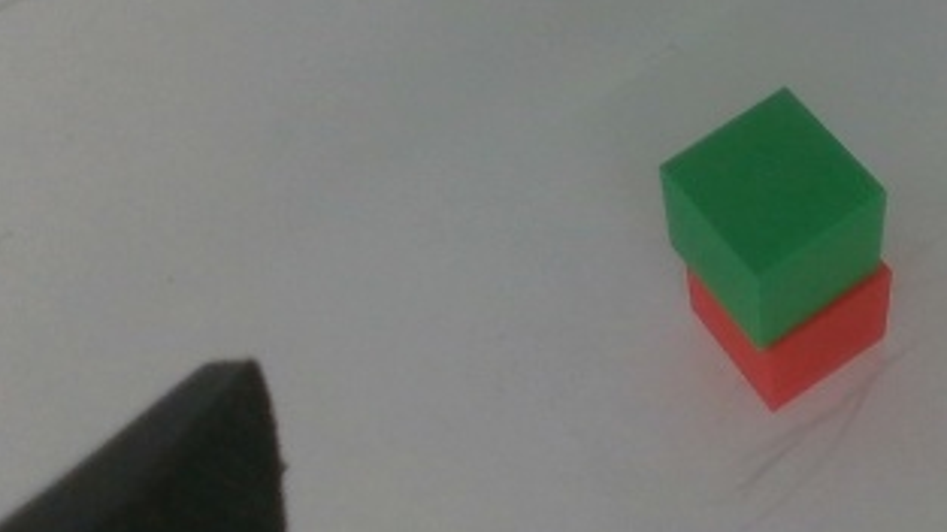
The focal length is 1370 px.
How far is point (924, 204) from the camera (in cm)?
52.7
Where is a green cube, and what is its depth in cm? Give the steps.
Pixel: (776, 204)
Opposite edges: (716, 130), (835, 297)
Apparent size = sqrt((835 - 716)**2 + (297 - 130)**2) = 205 px
Real size ~ 6.6 cm
Distance = focal length * real size / apparent size = 1370 * 6.6 / 205 = 44.1 cm
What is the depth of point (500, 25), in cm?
60.5
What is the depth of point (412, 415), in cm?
50.1
